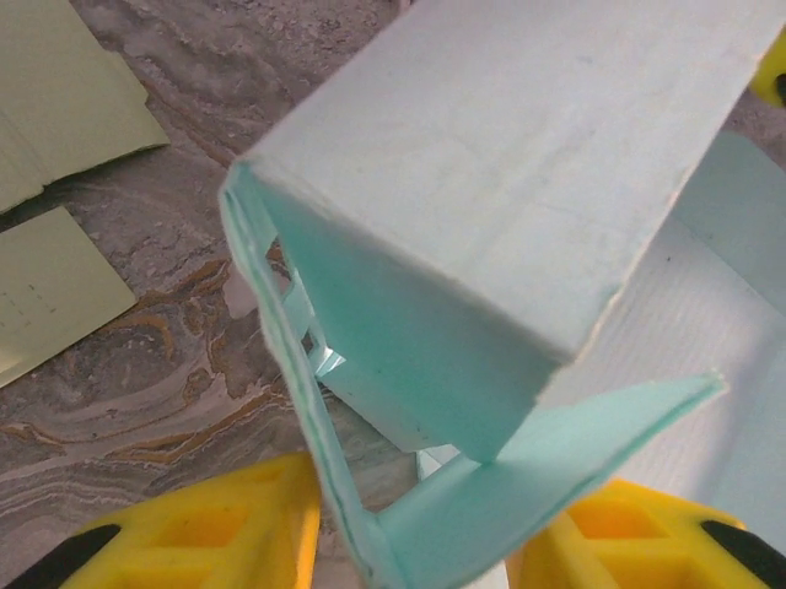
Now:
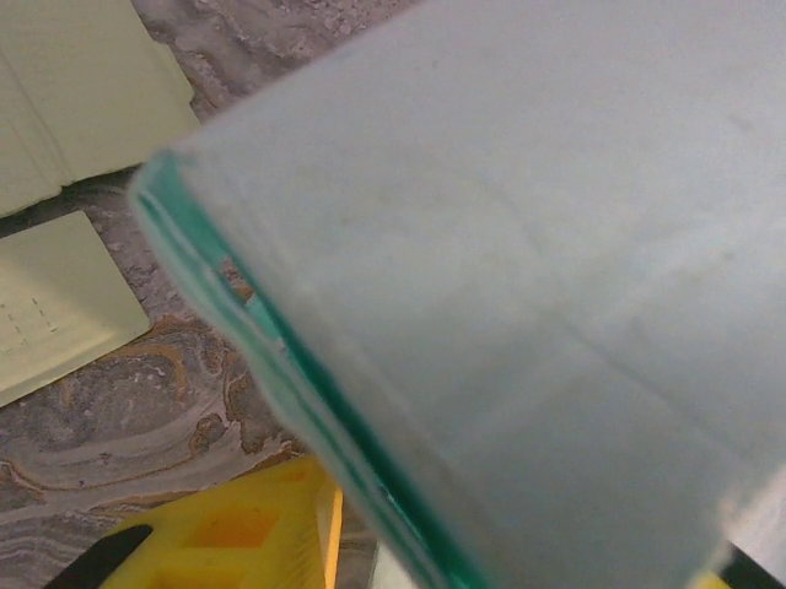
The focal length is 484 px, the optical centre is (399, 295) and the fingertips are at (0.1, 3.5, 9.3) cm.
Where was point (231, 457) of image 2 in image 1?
[220, 402]
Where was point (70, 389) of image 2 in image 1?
[73, 359]
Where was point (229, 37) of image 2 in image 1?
[172, 41]
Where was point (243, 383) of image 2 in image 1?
[223, 341]
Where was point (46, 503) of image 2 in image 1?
[66, 454]
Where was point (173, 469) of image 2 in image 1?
[172, 417]
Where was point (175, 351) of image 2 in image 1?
[160, 320]
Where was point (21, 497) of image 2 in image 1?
[45, 451]
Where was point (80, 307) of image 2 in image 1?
[73, 289]
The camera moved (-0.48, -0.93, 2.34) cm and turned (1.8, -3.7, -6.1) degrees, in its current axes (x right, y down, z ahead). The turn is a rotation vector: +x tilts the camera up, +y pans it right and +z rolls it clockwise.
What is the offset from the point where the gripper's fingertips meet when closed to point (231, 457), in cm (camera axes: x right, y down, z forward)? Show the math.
In image 1: (220, 402)
Lens distortion: small
Corrected for the turn = (220, 402) rotated by (-1.8, 3.7, 6.1) degrees = (243, 398)
Parallax in y = 398 - 457 = -59 px
Pixels from centre = 398 - 295 = 103 px
Depth = (focal length * move down - pixels from centre * move ahead) / parallax = (484 * (-0.93) - 103 * 2.34) / (-59) = (-450.12 - 241.02) / (-59) = -691.14 / (-59) = 11.7 cm
Right of the camera = (x - centre x) * depth / focal length = (231 - 399) * 11.7 / 484 = -4.1 cm
Down from the camera = (y - centre y) * depth / focal length = (457 - 295) * 11.7 / 484 = 3.9 cm
From the fingertips = (right, down, depth) - fingertips = (-4.1, 3.9, 11.7) - (0.1, 3.5, 9.3) = (-4.2, 0.4, 2.4) cm
Between the fingers? no
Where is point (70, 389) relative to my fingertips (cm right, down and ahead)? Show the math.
In image 1: (73, 359)
Lens distortion: small
Corrected for the turn = (73, 359) rotated by (-1.8, 3.7, 6.1) degrees = (110, 339)
Parallax in y = 339 - 389 = -50 px
Pixels from centre = 339 - 295 = 44 px
Depth = (focal length * move down - pixels from centre * move ahead) / parallax = (484 * (-0.93) - 44 * 2.34) / (-50) = (-450.12 - 102.96) / (-50) = -553.08 / (-50) = 11.1 cm
Right of the camera = (x - centre x) * depth / focal length = (70 - 399) * 11.1 / 484 = -7.5 cm
Down from the camera = (y - centre y) * depth / focal length = (389 - 295) * 11.1 / 484 = 2.2 cm
From the fingertips = (right, down, depth) - fingertips = (-7.5, 2.2, 11.1) - (0.1, 3.5, 9.3) = (-7.6, -1.3, 1.8) cm
Between the fingers? no
